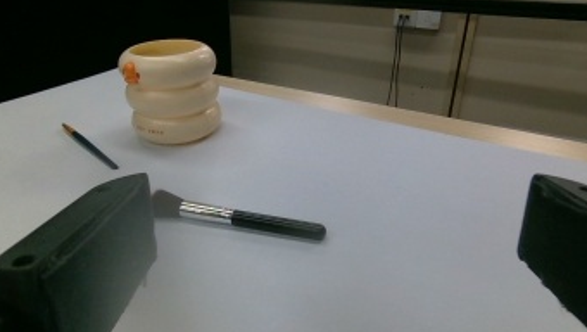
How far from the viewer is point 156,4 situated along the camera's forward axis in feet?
4.00

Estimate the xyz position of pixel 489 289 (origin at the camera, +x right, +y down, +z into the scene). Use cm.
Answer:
(12.6, 7.9, 23.8)

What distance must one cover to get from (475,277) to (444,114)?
4.544 feet

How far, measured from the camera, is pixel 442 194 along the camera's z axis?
12.96 inches

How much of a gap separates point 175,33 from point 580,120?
1470 mm

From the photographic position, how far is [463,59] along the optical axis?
1389mm

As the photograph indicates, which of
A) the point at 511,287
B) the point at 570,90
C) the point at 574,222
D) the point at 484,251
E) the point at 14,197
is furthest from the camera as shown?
the point at 570,90

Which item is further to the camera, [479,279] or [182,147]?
[182,147]

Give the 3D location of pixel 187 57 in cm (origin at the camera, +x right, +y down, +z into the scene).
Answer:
(-10.8, -11.0, 38.3)

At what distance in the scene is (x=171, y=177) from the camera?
0.36 metres

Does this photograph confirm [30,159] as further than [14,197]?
Yes

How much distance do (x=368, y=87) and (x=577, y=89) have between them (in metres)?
0.75

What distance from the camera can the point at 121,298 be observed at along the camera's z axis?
75mm

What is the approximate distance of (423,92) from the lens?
4.937 feet

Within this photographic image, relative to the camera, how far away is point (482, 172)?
0.36 m

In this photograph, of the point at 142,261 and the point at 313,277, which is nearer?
the point at 142,261

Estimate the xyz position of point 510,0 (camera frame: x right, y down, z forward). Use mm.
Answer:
(553, -421, 930)

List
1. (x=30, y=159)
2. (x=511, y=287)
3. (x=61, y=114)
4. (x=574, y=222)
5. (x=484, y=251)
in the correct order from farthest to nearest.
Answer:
(x=61, y=114) → (x=30, y=159) → (x=484, y=251) → (x=511, y=287) → (x=574, y=222)

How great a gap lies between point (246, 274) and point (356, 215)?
10.4 centimetres

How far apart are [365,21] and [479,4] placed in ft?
1.86

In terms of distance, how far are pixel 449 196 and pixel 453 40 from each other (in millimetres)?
1239

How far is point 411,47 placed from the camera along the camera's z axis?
4.740 feet

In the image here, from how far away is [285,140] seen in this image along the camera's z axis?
426 millimetres
